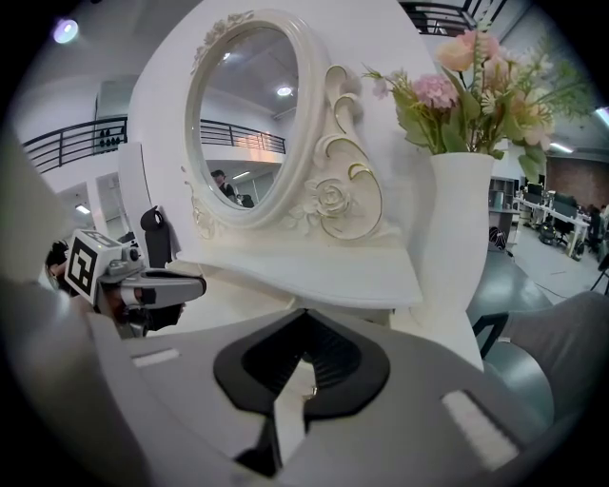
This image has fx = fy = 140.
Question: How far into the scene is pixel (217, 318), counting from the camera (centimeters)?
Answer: 26.2

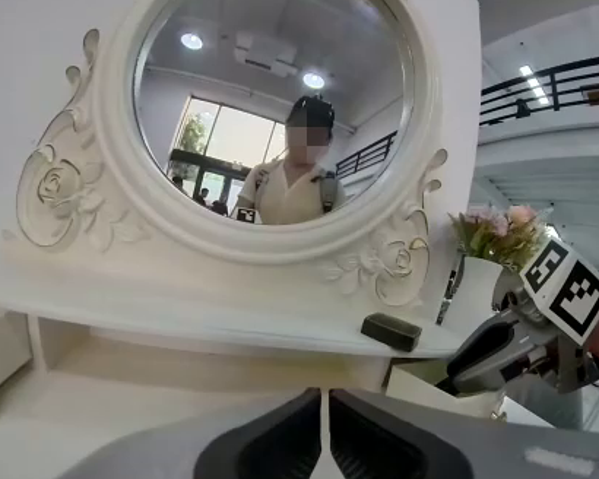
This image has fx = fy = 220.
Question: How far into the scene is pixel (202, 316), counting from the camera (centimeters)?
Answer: 19.8

